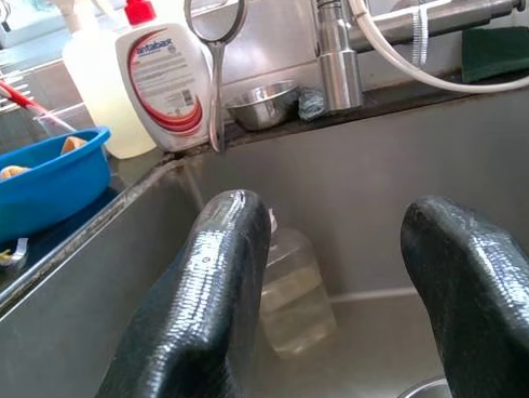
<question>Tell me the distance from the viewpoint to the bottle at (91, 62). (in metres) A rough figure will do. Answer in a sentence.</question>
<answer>Seen from the camera, the bottle at (91, 62) lies at a depth of 0.46 metres.</answer>
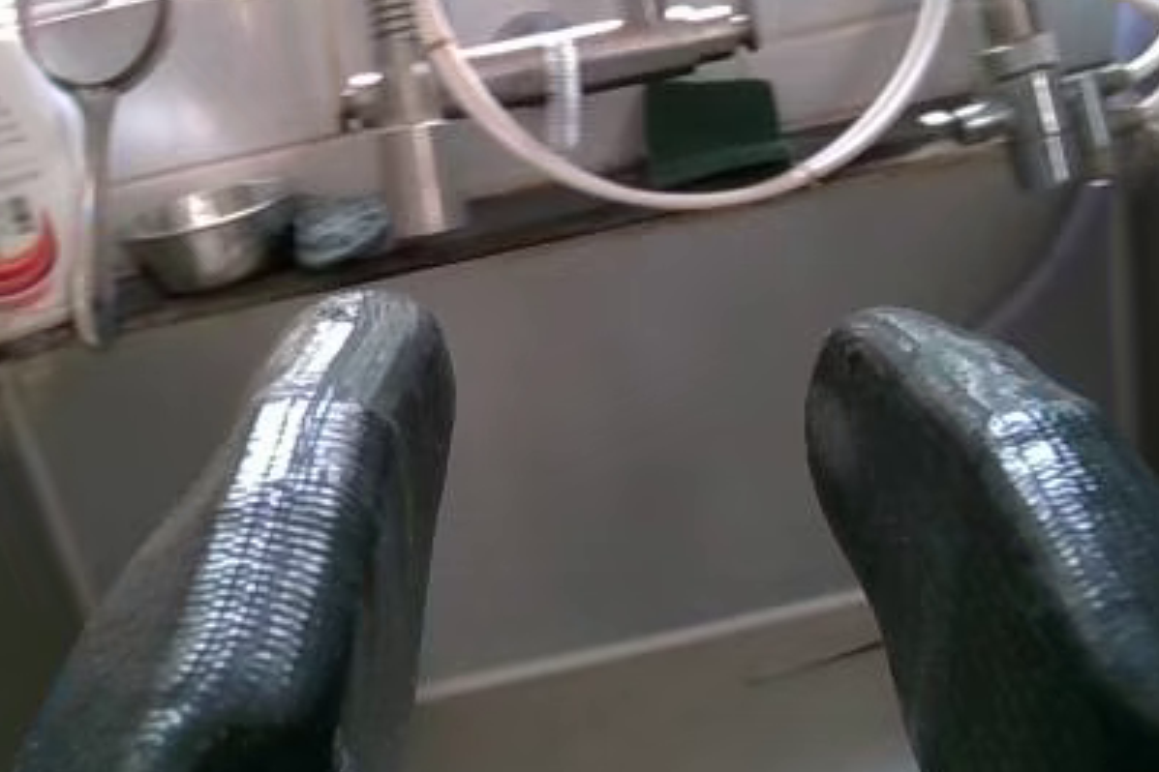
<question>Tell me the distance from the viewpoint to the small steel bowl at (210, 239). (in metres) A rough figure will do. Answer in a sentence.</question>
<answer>Seen from the camera, the small steel bowl at (210, 239) lies at a depth of 0.50 metres.</answer>
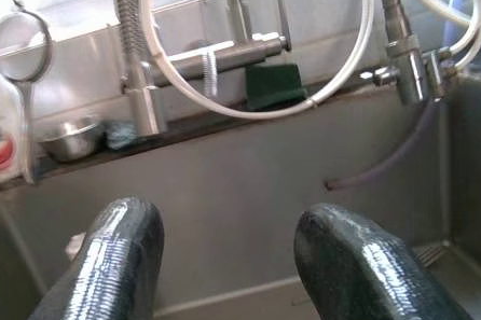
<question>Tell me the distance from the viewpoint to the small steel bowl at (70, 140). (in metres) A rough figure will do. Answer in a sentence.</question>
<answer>Seen from the camera, the small steel bowl at (70, 140) lies at a depth of 0.46 metres.</answer>
